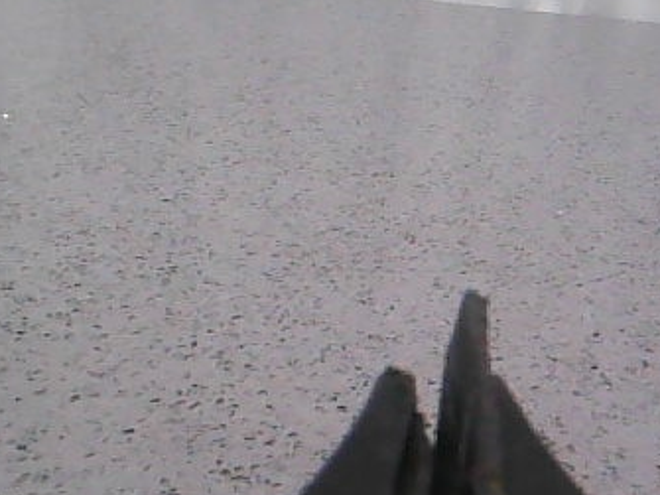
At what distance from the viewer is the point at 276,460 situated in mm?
243

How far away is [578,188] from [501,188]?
0.115 feet

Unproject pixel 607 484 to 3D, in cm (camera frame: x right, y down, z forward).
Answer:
(6.9, 5.9, 23.7)

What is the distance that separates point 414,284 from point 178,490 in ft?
0.395

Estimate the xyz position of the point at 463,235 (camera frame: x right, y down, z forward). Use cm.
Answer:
(5.1, -0.4, 36.4)

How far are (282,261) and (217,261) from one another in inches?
0.86

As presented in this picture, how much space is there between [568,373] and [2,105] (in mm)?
310

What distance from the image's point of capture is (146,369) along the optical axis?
0.279 m

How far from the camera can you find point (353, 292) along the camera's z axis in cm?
32.1

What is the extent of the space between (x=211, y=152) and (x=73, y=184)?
0.064m

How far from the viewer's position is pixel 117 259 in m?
0.337

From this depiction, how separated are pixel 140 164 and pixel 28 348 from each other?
0.463ft

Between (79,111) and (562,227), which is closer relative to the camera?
(562,227)

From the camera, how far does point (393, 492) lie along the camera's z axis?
0.296ft

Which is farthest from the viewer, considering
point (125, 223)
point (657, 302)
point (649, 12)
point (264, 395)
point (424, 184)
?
point (649, 12)

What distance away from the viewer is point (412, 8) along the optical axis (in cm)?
71.9

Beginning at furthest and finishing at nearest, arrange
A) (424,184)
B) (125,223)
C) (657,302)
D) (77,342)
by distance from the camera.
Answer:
(424,184) > (125,223) > (657,302) > (77,342)

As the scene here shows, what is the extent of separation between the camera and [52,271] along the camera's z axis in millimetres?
329

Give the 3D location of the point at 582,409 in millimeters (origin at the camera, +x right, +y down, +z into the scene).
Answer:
(70, 45, 264)

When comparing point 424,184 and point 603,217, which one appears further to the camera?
point 424,184

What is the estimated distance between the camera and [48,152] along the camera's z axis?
42.1 cm

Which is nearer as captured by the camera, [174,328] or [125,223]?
[174,328]

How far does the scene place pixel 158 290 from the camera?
0.319 m
